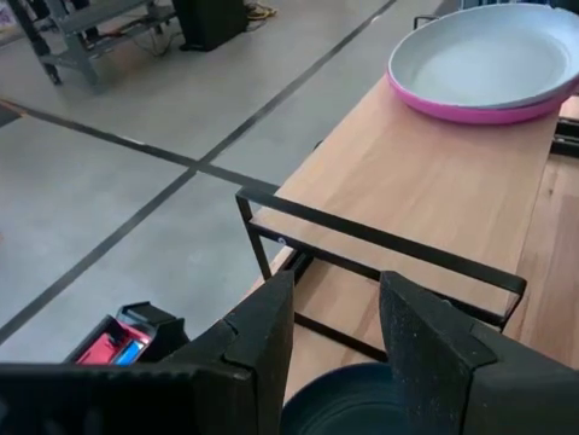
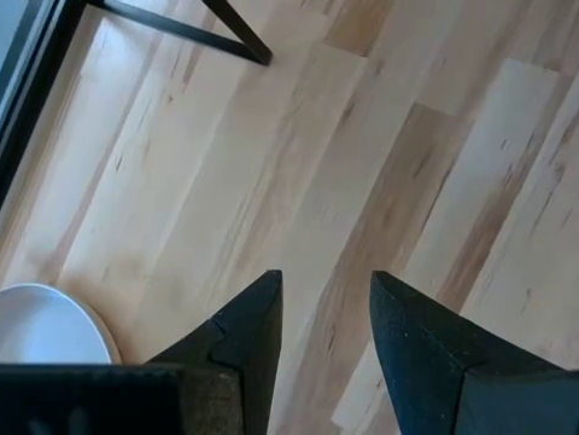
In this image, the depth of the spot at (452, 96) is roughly 0.27 meters.
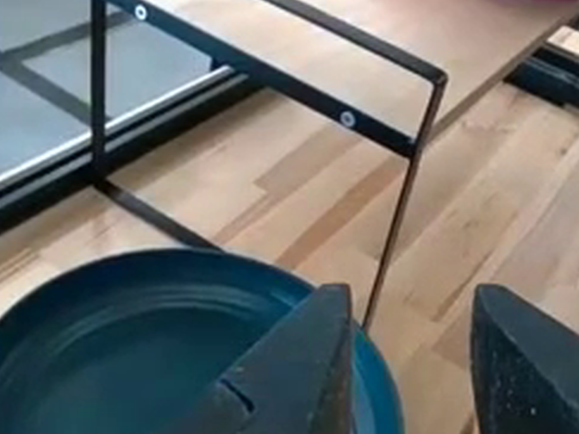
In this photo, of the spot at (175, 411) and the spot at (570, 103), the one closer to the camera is the spot at (175, 411).
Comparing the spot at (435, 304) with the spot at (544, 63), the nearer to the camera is the spot at (435, 304).
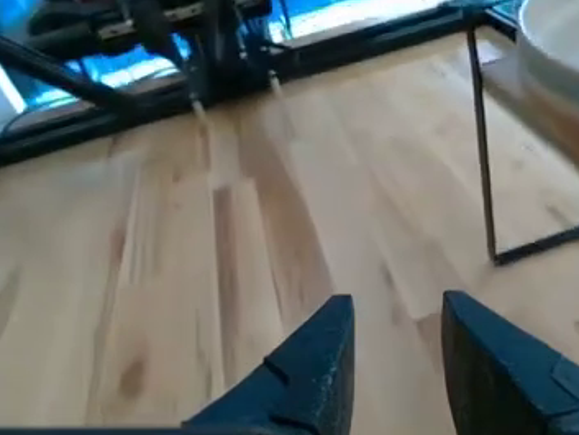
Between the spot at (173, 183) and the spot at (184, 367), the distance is 0.27 meters.
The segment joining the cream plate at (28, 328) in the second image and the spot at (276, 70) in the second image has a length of 0.32 meters.
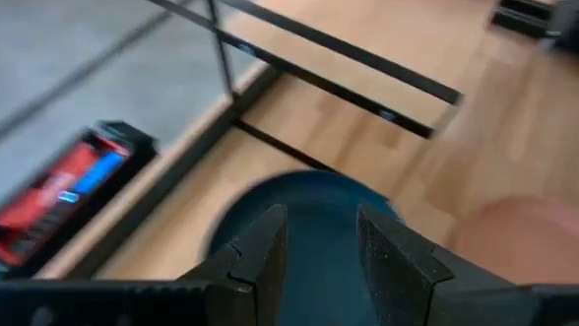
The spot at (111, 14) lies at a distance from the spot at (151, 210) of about 2.04 meters.
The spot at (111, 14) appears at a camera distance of 1.91 meters.
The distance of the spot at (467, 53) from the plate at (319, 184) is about 0.18 meters.
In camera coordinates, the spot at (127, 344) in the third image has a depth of 0.40 meters.
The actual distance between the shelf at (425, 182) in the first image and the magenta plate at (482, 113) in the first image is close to 0.10 meters.
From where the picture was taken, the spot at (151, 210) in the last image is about 0.34 meters away.
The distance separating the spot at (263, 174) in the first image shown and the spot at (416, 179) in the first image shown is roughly 1.77 meters.
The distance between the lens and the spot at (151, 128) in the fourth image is 0.73 meters.
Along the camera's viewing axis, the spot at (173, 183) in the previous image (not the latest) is 0.60 meters out.
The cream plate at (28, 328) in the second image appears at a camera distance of 0.36 meters.
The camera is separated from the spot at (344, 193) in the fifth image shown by 0.33 meters.
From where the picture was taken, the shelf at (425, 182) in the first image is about 0.33 meters away.
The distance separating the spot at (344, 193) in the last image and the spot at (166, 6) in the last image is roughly 2.08 meters.
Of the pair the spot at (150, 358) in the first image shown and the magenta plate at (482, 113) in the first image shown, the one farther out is the spot at (150, 358) in the first image shown.
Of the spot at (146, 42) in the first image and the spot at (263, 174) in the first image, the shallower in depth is the spot at (263, 174) in the first image.
